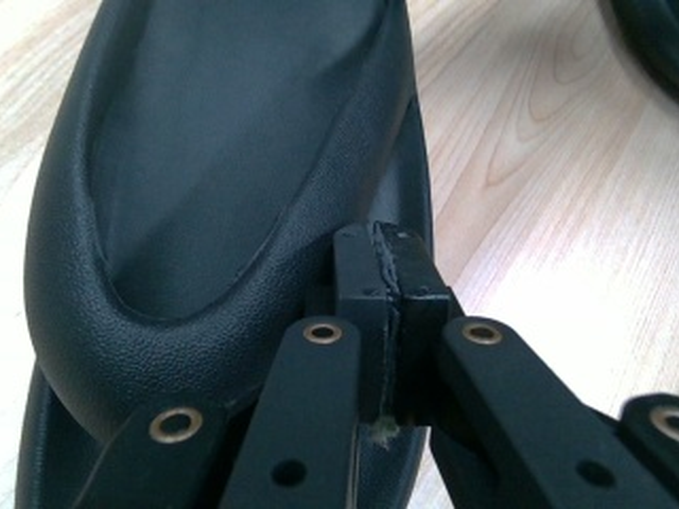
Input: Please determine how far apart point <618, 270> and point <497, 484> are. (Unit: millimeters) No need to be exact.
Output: 180 millimetres
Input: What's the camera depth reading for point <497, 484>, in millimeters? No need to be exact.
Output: 61 millimetres
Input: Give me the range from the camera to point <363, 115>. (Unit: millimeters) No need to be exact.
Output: 139 millimetres
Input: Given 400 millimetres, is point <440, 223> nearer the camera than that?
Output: Yes
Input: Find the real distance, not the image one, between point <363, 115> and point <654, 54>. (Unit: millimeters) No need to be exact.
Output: 202 millimetres
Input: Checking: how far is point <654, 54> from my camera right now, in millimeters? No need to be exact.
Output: 245 millimetres
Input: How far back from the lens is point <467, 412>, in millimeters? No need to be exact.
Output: 65 millimetres
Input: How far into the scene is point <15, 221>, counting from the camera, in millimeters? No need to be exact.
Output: 134 millimetres
